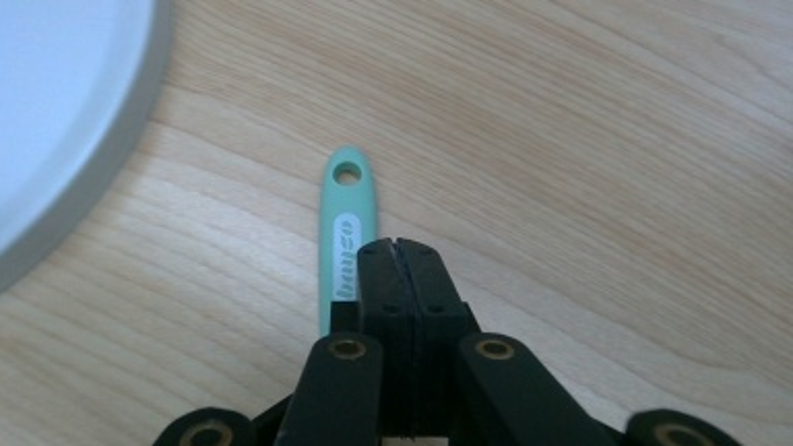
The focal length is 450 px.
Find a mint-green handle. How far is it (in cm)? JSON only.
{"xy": [347, 211], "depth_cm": 12.0}
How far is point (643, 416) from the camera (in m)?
0.06
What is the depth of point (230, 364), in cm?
11.4
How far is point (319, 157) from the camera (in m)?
0.13
